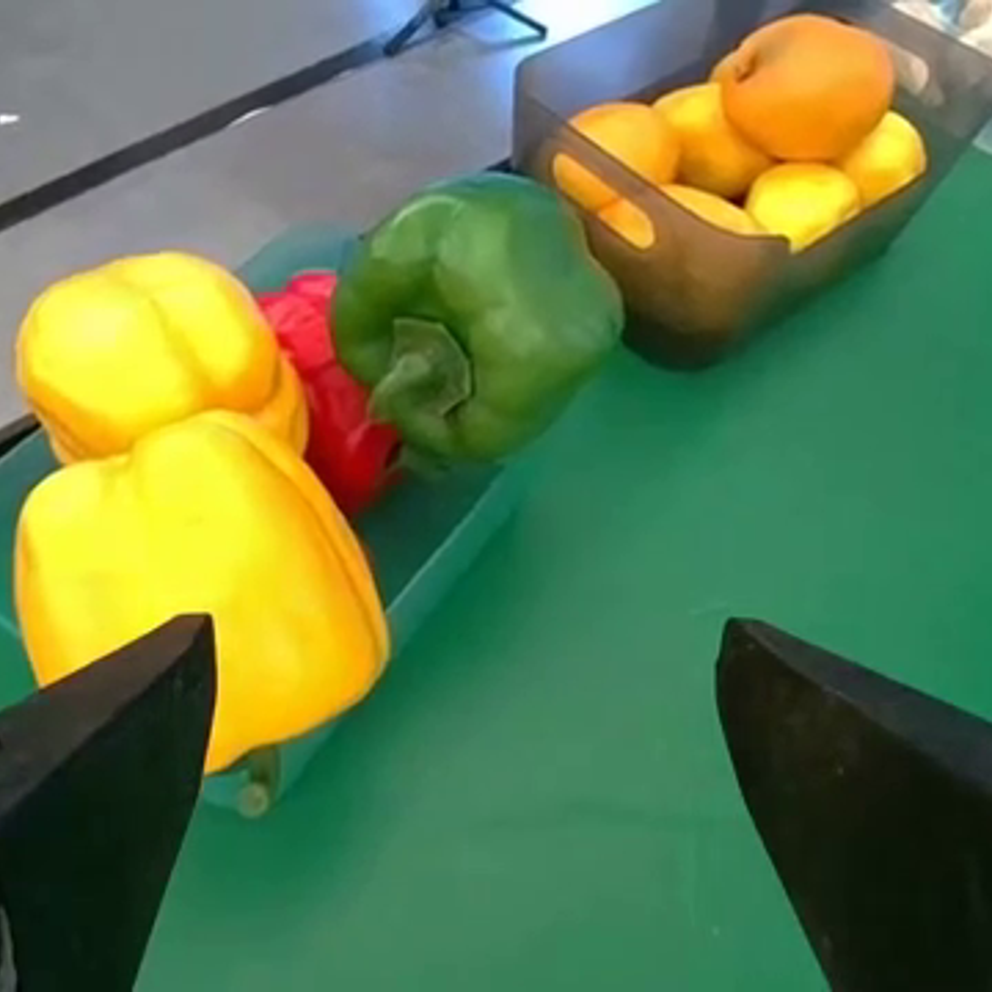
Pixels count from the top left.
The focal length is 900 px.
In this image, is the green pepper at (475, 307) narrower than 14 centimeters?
yep
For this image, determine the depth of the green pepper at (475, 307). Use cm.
about 23.1 centimeters
